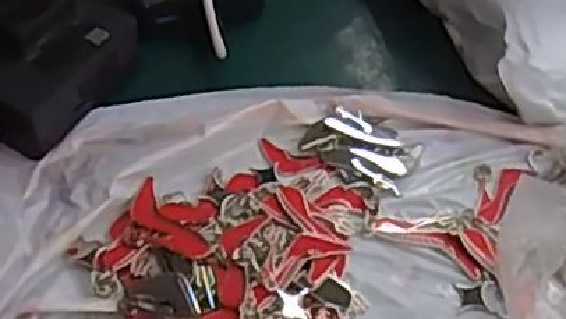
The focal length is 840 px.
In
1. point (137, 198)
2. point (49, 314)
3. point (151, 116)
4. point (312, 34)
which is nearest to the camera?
point (49, 314)

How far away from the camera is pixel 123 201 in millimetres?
361

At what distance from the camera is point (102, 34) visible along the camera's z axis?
39.2 cm

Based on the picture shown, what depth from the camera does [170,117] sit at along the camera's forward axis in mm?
404

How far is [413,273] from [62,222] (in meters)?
0.15

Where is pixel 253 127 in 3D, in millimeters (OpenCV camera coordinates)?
(-14, -15, 389)

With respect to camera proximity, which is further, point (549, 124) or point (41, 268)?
point (549, 124)

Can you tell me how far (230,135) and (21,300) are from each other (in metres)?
0.12

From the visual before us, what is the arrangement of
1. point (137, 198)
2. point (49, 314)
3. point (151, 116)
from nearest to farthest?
1. point (49, 314)
2. point (137, 198)
3. point (151, 116)

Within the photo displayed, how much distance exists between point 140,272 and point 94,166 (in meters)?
0.06

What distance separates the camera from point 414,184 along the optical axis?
38.1 cm

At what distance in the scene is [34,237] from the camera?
34.8 cm

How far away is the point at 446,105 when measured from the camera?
40.8 centimetres

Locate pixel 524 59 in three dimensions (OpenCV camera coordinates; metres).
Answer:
(0.108, -0.045, 0.379)

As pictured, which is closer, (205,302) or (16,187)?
(205,302)

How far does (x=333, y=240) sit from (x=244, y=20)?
0.15 metres

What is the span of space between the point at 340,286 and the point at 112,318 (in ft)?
0.30

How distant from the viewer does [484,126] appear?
0.40m

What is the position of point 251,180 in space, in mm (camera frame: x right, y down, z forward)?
(-14, 9, 378)

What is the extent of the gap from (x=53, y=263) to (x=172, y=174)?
65 mm

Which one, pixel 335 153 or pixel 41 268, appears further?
pixel 335 153

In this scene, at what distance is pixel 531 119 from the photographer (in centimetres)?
39.2

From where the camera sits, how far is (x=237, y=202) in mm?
367
